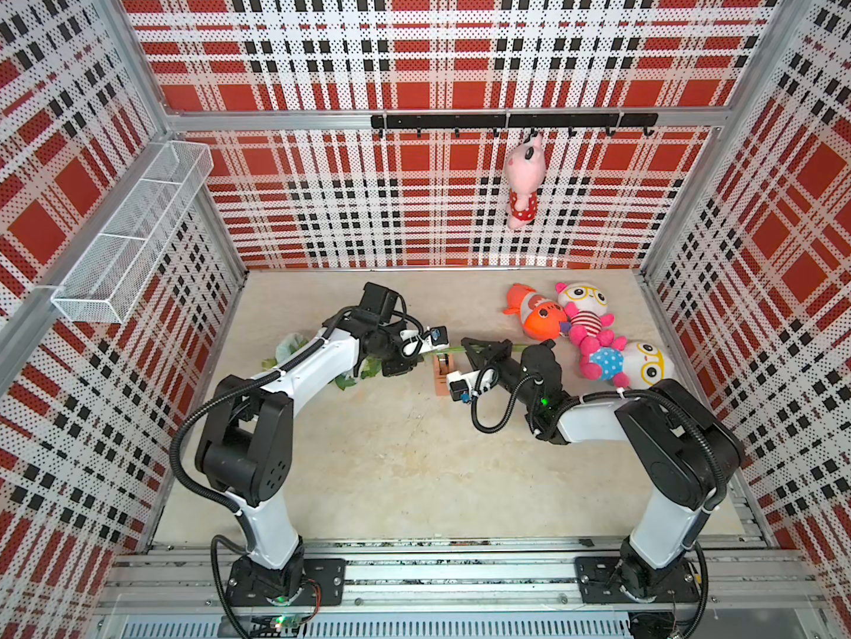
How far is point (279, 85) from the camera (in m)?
0.876
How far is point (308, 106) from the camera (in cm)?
90.7
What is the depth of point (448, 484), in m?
0.865
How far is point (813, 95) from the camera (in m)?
0.747
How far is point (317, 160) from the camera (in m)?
1.010
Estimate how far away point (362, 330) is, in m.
0.674
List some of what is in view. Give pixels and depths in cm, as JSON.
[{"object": "white wire mesh basket", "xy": [172, 183], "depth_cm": 79.6}, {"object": "pink hanging plush toy", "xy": [524, 164], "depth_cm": 91.9}, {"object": "pink striped owl plush", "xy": [586, 305], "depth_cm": 106.3}, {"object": "black hook rail", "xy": [381, 121], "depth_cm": 89.6}, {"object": "aluminium base rail", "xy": [784, 582], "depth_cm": 76.5}]
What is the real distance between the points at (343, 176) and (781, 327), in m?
0.974
